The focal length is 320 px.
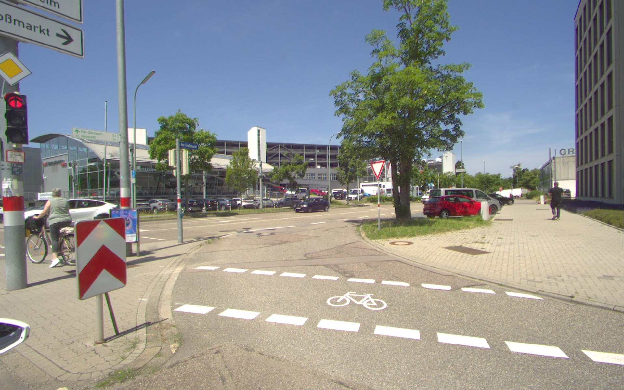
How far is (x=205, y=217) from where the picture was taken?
24.3 meters

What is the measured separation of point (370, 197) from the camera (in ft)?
191

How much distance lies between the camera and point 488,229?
43.3 feet

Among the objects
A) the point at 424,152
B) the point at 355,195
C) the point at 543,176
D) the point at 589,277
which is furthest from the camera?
the point at 543,176

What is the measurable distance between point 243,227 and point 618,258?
14.5m

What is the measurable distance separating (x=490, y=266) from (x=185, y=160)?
32.3 ft

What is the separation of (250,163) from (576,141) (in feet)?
136

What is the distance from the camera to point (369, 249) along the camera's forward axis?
32.1 feet

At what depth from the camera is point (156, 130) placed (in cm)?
2534

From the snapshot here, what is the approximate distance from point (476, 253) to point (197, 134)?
71.1 ft

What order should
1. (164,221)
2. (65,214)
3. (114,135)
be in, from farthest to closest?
(164,221) → (114,135) → (65,214)

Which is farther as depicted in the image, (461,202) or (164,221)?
(164,221)

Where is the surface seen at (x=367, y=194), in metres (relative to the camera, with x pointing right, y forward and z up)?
(11.27, 65.57, 1.22)

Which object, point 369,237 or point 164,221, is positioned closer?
point 369,237

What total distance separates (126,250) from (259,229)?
1219 cm

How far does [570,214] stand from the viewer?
20.2 metres

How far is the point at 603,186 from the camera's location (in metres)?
29.7

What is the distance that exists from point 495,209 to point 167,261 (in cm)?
2243

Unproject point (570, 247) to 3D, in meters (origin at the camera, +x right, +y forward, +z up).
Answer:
(7.13, 8.82, -1.24)

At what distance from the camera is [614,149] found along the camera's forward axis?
27.2 meters

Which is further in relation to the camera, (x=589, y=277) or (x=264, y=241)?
(x=264, y=241)

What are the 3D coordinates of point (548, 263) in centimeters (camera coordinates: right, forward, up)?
(534, 723, -136)

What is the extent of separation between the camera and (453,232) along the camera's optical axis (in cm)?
1266
